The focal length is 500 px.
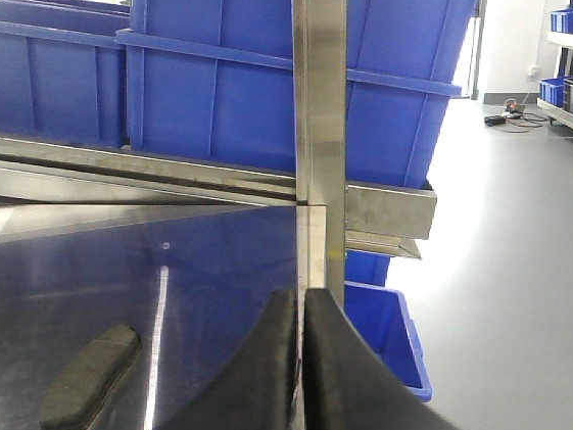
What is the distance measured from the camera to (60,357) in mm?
384

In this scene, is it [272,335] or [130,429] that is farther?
[130,429]

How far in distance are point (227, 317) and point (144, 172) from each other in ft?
1.148

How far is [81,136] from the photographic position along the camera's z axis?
789 mm

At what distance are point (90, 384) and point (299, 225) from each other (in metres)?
0.309

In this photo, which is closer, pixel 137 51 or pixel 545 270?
pixel 137 51

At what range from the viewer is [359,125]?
70.2cm

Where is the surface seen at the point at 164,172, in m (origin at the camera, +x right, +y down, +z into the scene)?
(-0.169, -0.060, 0.707)

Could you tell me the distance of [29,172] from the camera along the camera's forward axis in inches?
26.73

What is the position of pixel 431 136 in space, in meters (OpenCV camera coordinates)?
(0.202, -0.109, 0.696)

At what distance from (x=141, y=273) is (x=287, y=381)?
0.436 m

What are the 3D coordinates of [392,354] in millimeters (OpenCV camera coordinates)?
(246, 324, 1174)

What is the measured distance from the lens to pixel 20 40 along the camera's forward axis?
0.727 meters

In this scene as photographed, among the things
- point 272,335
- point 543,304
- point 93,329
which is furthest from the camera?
point 543,304

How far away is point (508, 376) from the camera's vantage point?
1533 millimetres

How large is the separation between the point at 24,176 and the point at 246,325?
0.433m

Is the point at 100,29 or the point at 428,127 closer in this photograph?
the point at 428,127

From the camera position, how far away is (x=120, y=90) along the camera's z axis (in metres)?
0.759

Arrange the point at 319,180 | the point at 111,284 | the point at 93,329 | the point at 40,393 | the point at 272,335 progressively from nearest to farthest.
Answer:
the point at 272,335
the point at 40,393
the point at 93,329
the point at 111,284
the point at 319,180

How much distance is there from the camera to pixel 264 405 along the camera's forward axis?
0.246 feet

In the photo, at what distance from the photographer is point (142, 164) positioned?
0.704 metres

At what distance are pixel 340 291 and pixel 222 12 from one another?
39.8 cm

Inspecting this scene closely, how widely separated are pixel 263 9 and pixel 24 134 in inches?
16.62
